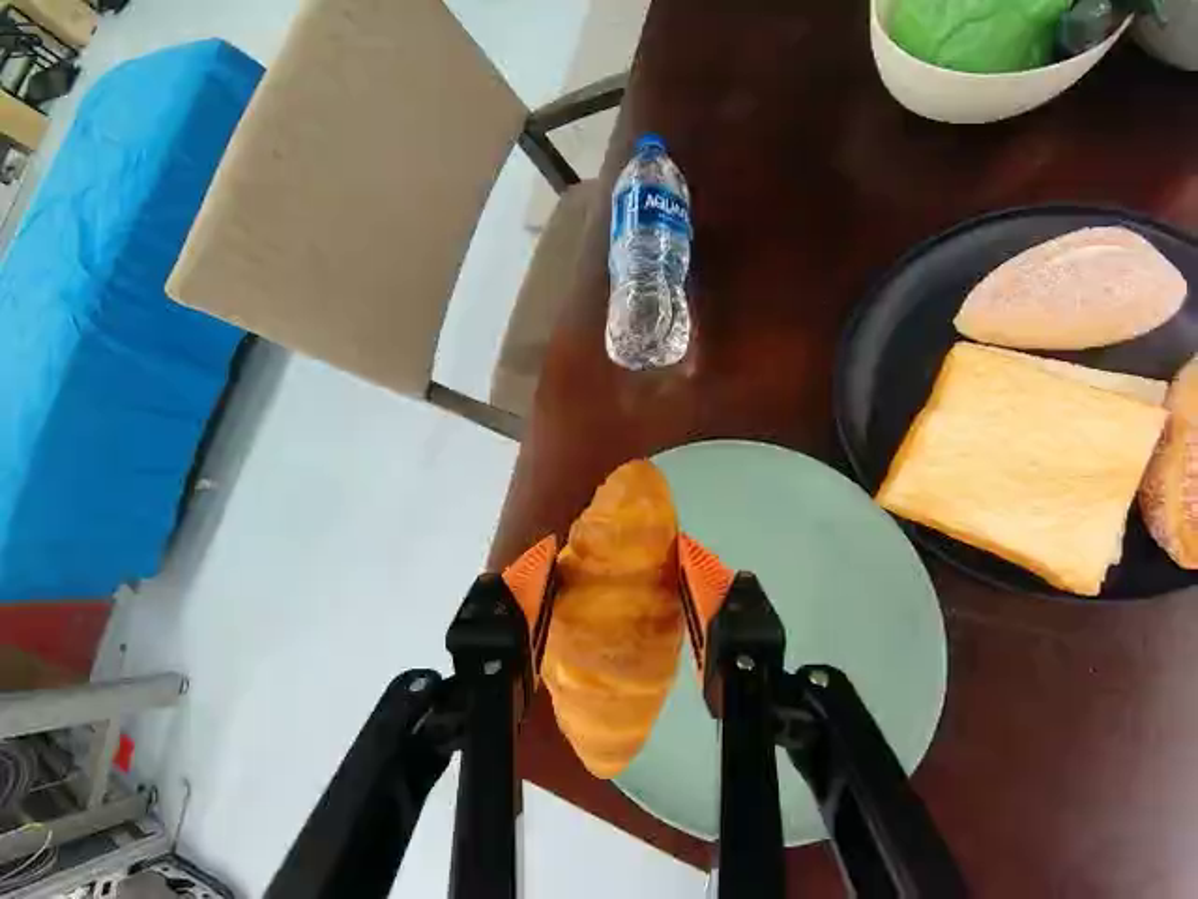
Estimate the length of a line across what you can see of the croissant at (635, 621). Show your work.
Real size ≈ 4.6 cm
Edges: (554, 609), (682, 628)
Size in the image = √((682 − 554)² + (628 − 609)²) = 129 px
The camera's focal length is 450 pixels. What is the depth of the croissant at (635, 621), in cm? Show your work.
Distance from the camera = focal length × real size / size in the image = 450 × 4.6 / 129 = 16.0 cm
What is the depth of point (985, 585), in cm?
27.3
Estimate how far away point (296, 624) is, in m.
1.385
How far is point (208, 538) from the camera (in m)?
1.601
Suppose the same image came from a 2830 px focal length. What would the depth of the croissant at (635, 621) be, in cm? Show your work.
Distance from the camera = focal length × real size / size in the image = 2830 × 4.6 / 129 = 100.9 cm
